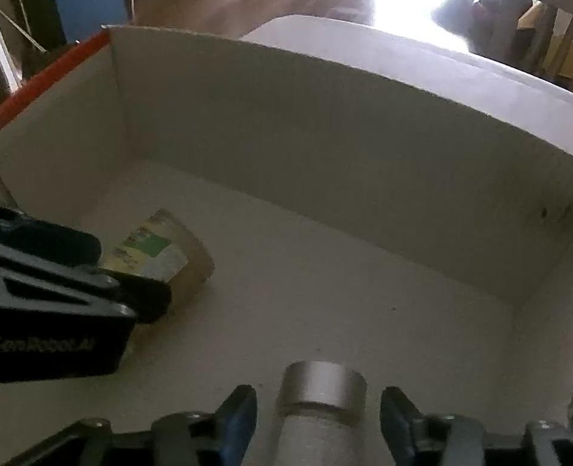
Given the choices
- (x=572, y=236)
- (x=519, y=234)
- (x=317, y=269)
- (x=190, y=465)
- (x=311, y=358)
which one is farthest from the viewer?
(x=317, y=269)

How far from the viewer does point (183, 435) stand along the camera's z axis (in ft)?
0.281

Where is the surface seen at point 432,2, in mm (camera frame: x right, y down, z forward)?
(832, -1416, 2339)

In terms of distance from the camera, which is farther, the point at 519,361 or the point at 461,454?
the point at 519,361

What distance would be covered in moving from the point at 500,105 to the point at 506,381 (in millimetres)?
266

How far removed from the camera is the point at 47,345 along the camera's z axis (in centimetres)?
9.2

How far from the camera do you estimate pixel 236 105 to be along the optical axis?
23.9 centimetres

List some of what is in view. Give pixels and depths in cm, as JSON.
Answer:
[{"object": "small cylinder", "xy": [315, 447], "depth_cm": 16.1}]

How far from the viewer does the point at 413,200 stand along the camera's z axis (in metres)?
0.222

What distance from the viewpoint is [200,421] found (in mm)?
96

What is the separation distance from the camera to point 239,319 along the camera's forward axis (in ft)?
0.768

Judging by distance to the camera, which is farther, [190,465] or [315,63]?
[315,63]

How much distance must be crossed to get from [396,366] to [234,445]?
134mm

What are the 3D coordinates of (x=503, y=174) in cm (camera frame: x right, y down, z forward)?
(9.5, -2.8, 18.2)

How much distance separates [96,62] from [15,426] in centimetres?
21.1

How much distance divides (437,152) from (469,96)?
0.698 feet

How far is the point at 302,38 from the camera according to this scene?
16.84 inches

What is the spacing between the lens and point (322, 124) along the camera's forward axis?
220mm
